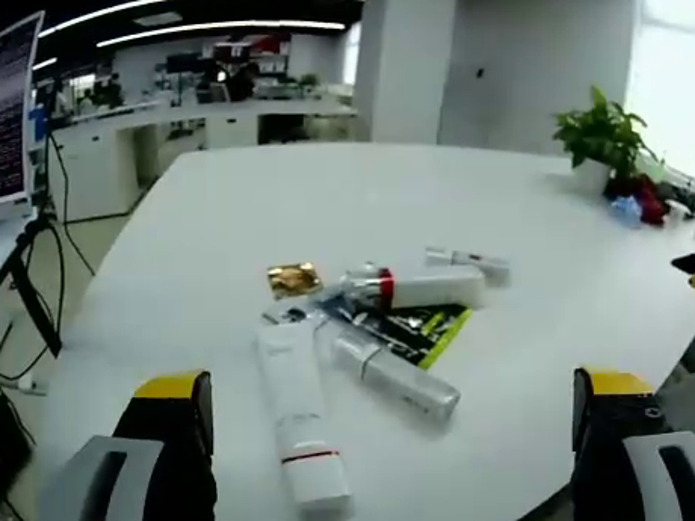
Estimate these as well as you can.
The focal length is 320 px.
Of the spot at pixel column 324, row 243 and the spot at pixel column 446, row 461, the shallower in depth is the spot at pixel column 446, row 461.
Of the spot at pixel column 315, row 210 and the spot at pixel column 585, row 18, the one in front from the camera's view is the spot at pixel column 315, row 210.
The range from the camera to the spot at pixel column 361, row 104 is 275 cm.
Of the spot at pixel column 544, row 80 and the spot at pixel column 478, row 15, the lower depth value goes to the spot at pixel column 544, row 80.
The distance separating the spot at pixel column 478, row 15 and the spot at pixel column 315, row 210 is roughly 344 cm.
